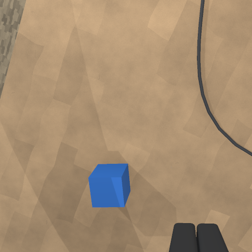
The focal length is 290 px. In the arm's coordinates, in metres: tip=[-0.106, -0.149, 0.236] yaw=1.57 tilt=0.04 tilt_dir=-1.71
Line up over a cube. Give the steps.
Cube: pixel (109, 185)
Going straight down, the gripper lands at: (189, 97)
Error right in the image ≈ -0.103 m
Error up in the image ≈ -0.114 m
Image right, in the arm's axes = (cos(yaw), sin(yaw)) = (cos(1.57), sin(1.57)) = (0.001, 1.000)
Image up, in the arm's axes = (-sin(yaw), cos(yaw)) = (-1.000, 0.001)
Move = error right * image right + error up * image up = -0.103 * (0.001, 1.000) + (-0.114) * (-1.000, 0.001) = (0.114, -0.103) m
Target = tip + move = (-0.106, -0.149) + (0.114, -0.103) = (0.008, -0.252) m
Distance to move = sqrt(0.114^2 + (-0.103)^2) = 0.154 m
Lined up before the move (within 0.02 m)? 0.154 >= 0.02, so no
